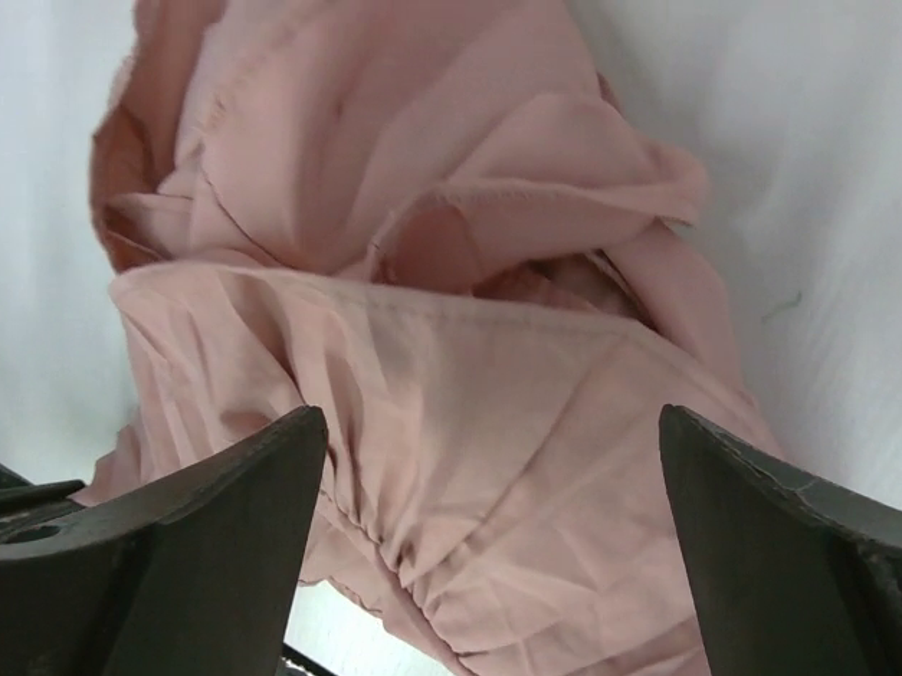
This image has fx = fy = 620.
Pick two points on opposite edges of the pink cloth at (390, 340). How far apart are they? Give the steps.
Actual size: about 19.6 cm
Opposite edges: (127, 334), (734, 350)
Apparent size = sqrt((734 - 127)^2 + (350 - 334)^2) = 607 px
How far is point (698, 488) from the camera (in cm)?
12.0
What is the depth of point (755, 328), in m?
0.234
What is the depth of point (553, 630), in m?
0.210
